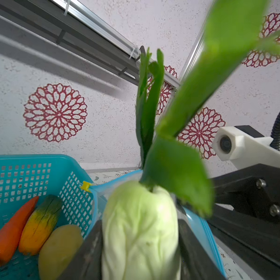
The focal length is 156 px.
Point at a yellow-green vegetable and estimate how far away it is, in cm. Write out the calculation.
Pixel: (40, 225)
Endpoints: (29, 218), (51, 232)
Size in the image = sqrt((51 - 29)^2 + (232 - 218)^2) = 26 px
Physical size: about 4.7 cm
Distance from the camera = focal length * physical size / size in the image = 156 * 4.7 / 26 = 28.2 cm
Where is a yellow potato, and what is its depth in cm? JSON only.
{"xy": [59, 249], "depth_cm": 25.7}
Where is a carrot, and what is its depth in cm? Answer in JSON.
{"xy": [11, 227], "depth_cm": 26.9}
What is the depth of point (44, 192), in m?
0.379
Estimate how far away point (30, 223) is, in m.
0.279
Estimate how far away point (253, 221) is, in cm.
9.8
